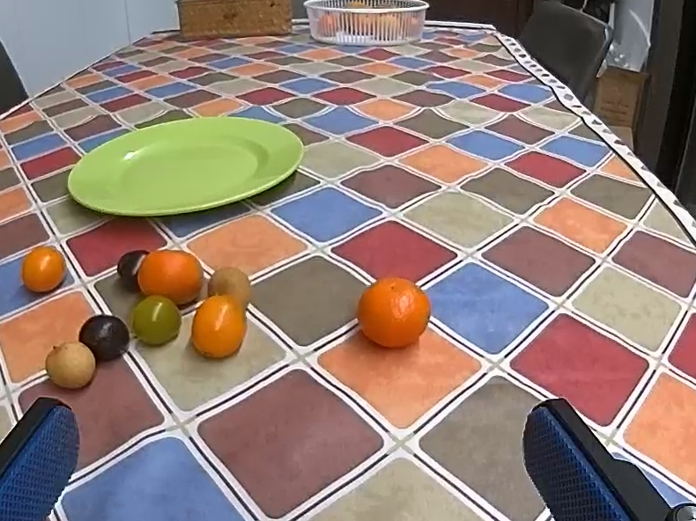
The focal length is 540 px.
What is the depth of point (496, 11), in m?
2.32
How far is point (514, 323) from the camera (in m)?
0.30
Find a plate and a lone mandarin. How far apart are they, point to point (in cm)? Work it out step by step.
Plate: pixel (186, 165), depth: about 50.6 cm
Lone mandarin: pixel (393, 310), depth: about 27.5 cm
Offset in the image plane: about 19.0 cm
Depth offset = 50.6 - 27.5 = 23.1 cm
Distance = sqrt(offset in the image plane^2 + depth offset^2) = sqrt(19.0^2 + 23.1^2) = 29.9 cm
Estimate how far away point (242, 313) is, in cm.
29.3
